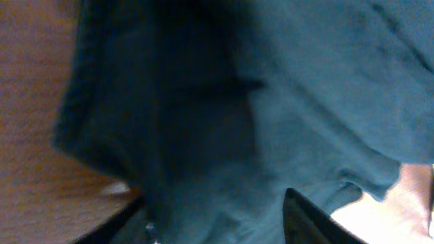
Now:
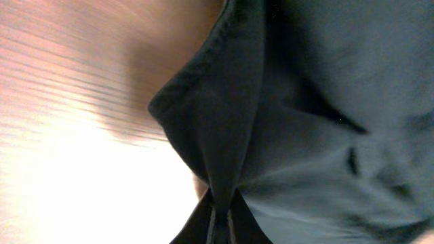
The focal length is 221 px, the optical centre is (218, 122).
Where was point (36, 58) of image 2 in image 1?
out of view
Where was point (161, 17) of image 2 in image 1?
out of view
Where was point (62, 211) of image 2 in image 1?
out of view
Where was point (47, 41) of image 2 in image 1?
out of view
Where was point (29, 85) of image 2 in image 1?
out of view
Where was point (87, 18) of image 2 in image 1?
out of view
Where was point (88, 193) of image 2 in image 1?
out of view
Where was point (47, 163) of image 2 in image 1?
out of view
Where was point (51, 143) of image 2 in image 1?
out of view
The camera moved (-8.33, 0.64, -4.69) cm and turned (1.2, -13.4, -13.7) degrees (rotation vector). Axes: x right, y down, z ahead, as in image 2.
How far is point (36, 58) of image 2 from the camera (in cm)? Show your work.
Same point in image 1: out of view, so can't triangulate
Depth ≈ 9.3 cm
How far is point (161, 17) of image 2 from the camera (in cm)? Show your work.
Same point in image 1: out of view, so can't triangulate
Depth ≈ 10.1 cm
